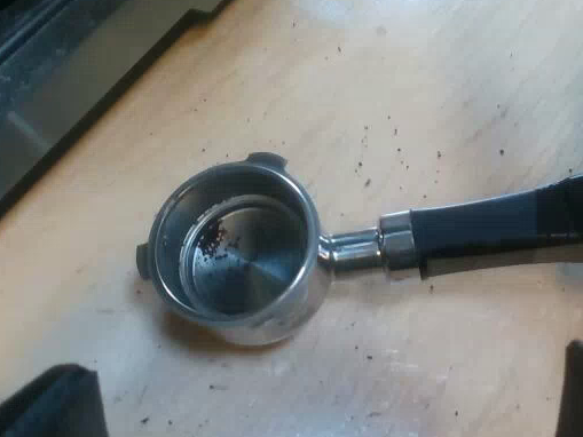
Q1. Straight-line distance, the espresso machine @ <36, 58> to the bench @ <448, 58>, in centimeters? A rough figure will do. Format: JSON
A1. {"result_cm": 18}

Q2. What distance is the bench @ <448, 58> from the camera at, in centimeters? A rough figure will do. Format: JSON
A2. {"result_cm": 33}

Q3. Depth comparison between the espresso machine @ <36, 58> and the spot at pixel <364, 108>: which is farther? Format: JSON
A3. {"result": "spot at pixel <364, 108>"}

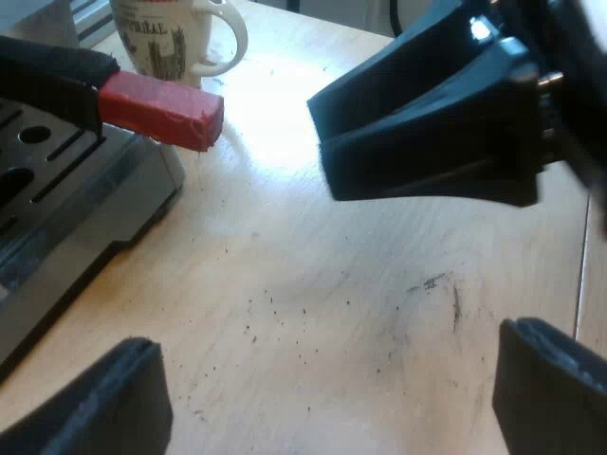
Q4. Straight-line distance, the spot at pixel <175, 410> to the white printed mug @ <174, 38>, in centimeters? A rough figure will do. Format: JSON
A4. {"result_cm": 28}

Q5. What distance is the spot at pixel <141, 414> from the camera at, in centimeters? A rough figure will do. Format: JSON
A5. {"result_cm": 11}

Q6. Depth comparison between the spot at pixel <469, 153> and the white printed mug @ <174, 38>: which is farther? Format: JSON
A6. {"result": "white printed mug @ <174, 38>"}

